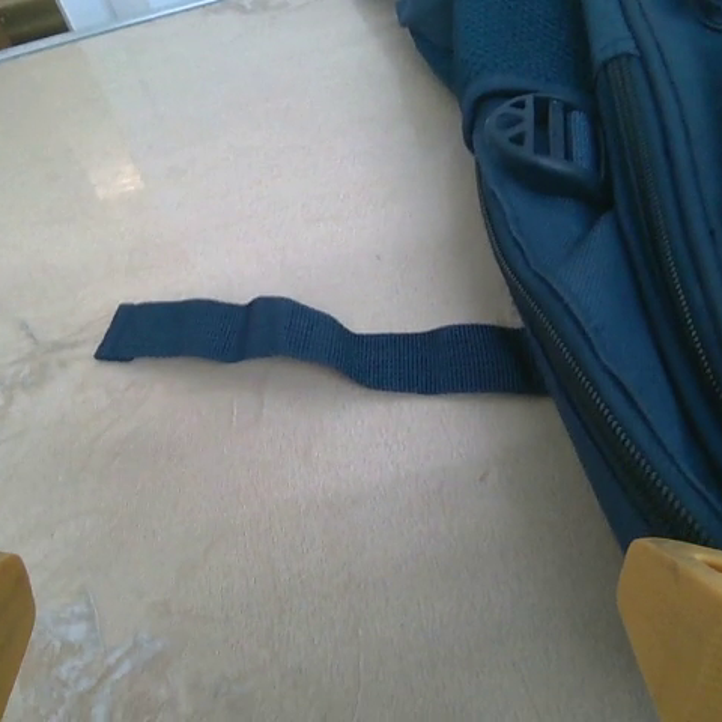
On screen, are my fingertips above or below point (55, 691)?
The fingertips appear above point (55, 691) in the photo.
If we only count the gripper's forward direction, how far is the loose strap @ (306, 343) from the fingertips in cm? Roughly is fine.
Close to 10 cm.
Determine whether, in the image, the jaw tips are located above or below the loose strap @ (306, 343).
In the image, the jaw tips are below the loose strap @ (306, 343).
